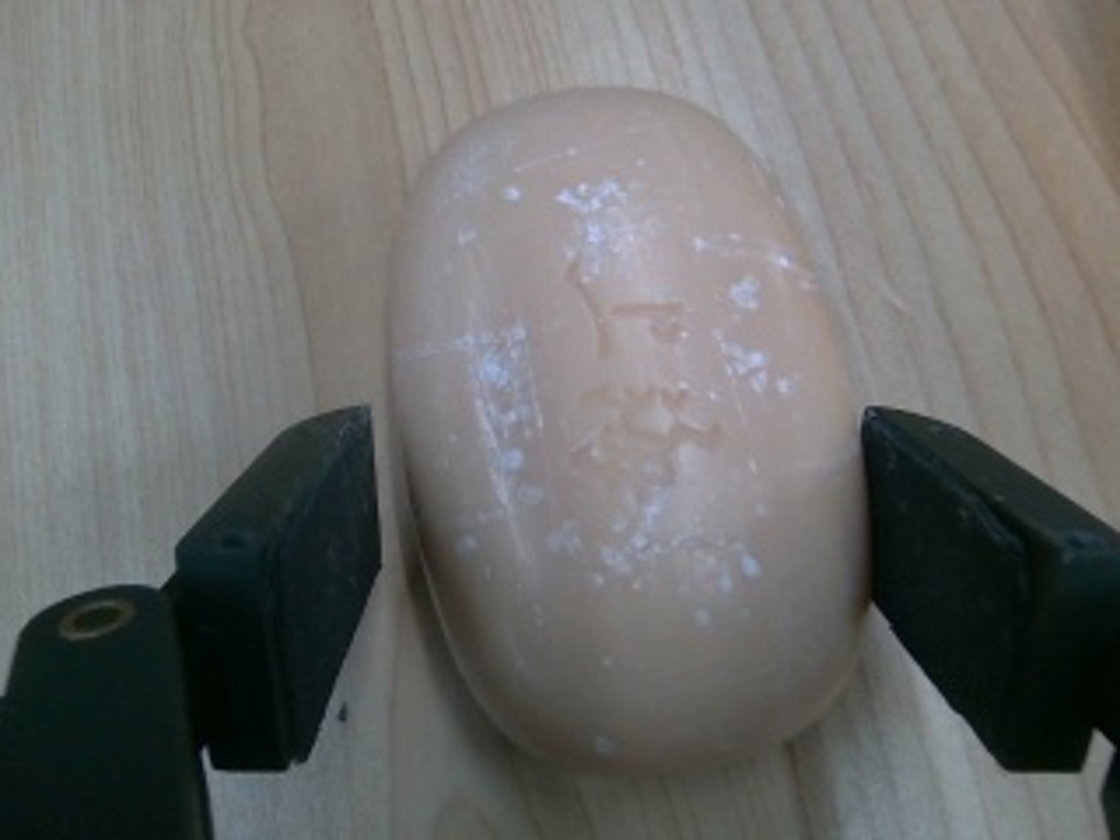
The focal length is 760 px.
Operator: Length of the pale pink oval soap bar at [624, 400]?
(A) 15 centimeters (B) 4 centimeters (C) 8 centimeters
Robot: C
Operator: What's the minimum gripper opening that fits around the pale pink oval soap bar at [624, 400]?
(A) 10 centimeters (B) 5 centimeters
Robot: B
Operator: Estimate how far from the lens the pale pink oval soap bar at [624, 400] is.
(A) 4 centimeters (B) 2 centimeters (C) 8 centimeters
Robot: C
